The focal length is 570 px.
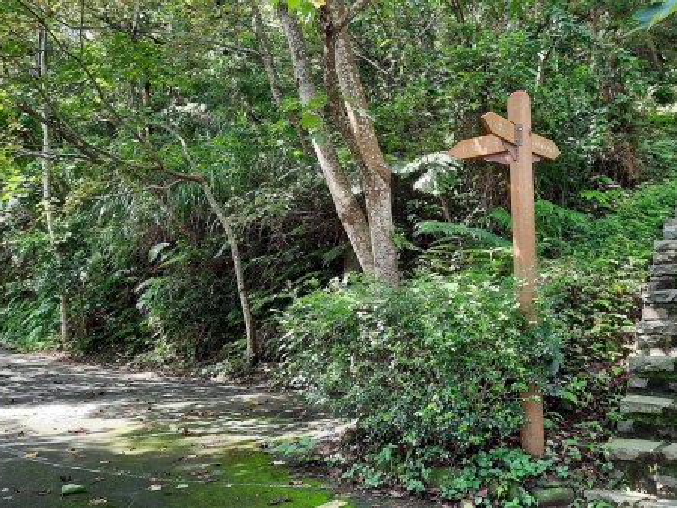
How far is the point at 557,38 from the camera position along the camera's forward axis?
684 cm

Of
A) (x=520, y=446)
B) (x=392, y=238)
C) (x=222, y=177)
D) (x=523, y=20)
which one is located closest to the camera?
(x=520, y=446)

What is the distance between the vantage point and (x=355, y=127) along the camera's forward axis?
530 cm

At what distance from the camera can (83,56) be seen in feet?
26.5

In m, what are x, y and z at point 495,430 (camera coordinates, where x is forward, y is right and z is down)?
(3.89, 1.08, 1.21)

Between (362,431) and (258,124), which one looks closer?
(362,431)

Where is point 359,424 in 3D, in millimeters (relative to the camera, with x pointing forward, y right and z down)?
(4252, 159, 1262)

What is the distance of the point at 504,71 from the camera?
6338 mm

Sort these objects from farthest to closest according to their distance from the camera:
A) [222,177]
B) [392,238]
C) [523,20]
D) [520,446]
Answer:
[222,177]
[523,20]
[392,238]
[520,446]

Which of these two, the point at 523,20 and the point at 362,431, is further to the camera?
the point at 523,20

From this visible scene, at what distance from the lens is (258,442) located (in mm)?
5037

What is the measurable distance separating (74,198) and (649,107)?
977cm

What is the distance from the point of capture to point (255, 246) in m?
9.26

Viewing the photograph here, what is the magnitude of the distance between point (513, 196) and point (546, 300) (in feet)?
2.54

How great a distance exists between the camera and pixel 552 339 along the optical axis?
380 centimetres

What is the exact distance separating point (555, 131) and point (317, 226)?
3450mm

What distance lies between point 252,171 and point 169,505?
6019 mm

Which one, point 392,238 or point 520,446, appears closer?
point 520,446

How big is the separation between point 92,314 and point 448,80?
28.3ft

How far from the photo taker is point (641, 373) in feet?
12.9

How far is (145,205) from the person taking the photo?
33.1ft

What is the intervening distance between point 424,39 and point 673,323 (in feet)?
20.1

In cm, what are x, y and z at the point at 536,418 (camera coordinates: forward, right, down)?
(369, 129, 108)
